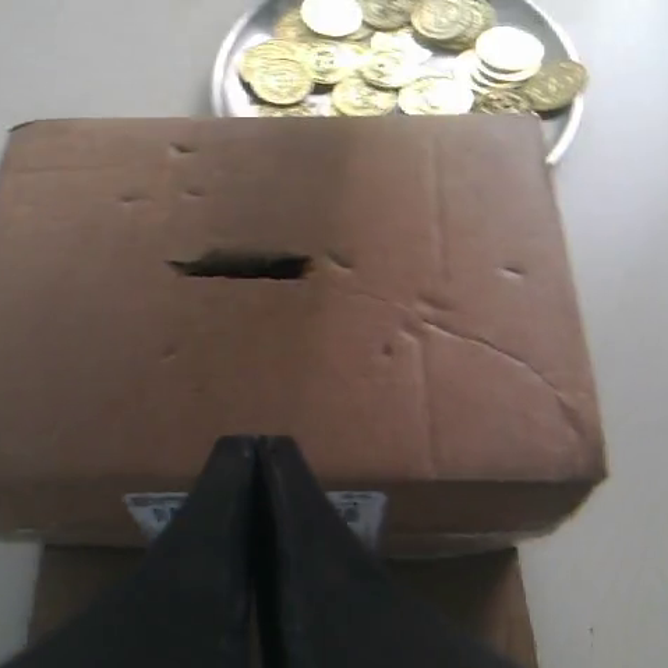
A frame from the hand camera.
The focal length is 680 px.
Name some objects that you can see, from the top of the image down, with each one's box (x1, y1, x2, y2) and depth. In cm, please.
1. round metal tray: [212, 0, 583, 165], 39.8 cm
2. gold coin: [273, 8, 318, 42], 43.0 cm
3. gold coin: [476, 26, 545, 73], 40.6 cm
4. gold coin: [370, 28, 432, 64], 42.0 cm
5. gold coin: [238, 39, 300, 82], 41.3 cm
6. gold coin: [301, 40, 364, 85], 41.3 cm
7. gold coin: [360, 50, 416, 88], 40.6 cm
8. gold coin: [250, 59, 312, 105], 40.5 cm
9. gold coin: [522, 61, 589, 112], 38.3 cm
10. gold coin: [399, 75, 474, 114], 39.1 cm
11. gold coin: [332, 77, 397, 116], 39.9 cm
12. gold coin: [476, 91, 533, 114], 38.6 cm
13. gold coin: [257, 102, 321, 117], 39.7 cm

